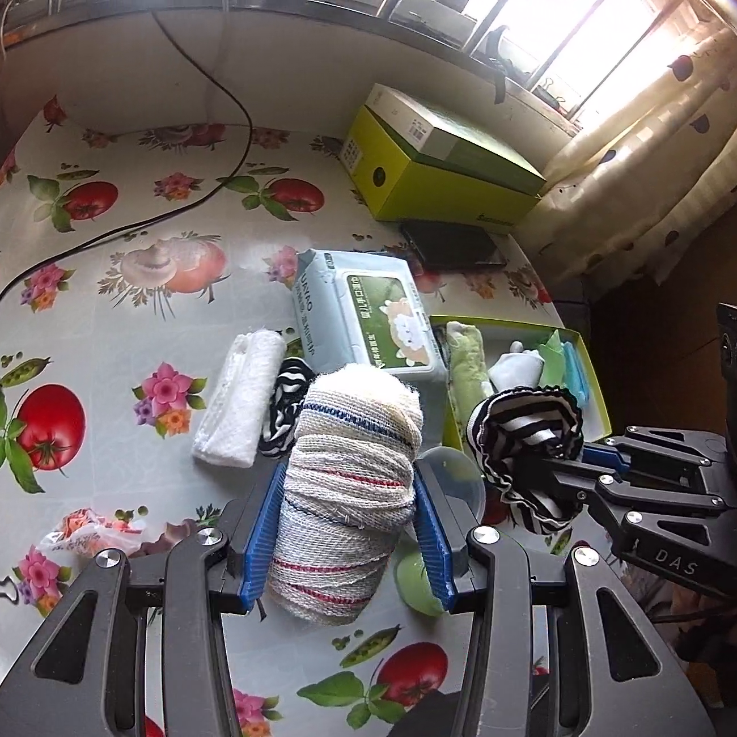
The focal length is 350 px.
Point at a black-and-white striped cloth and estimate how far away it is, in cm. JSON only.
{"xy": [277, 436], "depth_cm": 23.2}
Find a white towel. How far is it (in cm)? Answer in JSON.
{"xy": [227, 436], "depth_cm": 22.0}
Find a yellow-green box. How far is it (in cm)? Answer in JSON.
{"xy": [400, 187], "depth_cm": 35.6}
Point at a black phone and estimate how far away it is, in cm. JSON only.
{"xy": [444, 246], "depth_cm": 41.1}
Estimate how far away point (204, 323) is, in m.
0.272
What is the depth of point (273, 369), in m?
0.247
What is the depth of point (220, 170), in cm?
35.2
